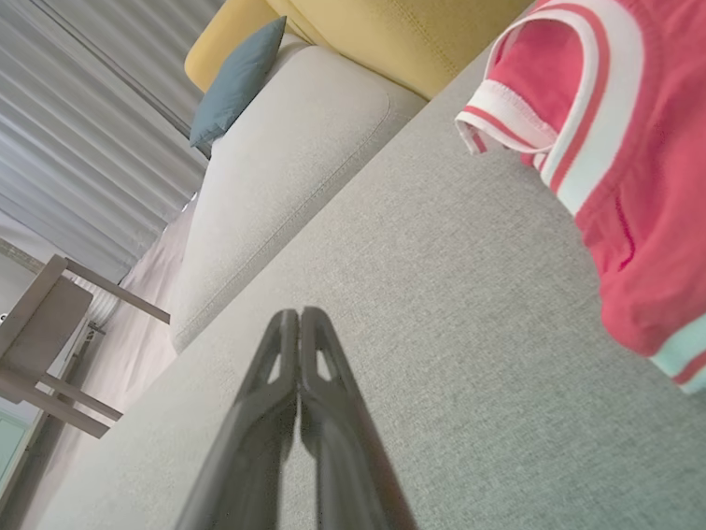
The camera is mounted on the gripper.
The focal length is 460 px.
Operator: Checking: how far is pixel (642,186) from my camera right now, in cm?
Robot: 15.1 centimetres
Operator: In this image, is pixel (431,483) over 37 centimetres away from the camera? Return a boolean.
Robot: False
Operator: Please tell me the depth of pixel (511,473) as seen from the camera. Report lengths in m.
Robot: 0.175 metres
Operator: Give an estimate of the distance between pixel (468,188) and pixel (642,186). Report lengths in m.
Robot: 0.143 metres
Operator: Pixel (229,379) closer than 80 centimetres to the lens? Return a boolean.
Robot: True
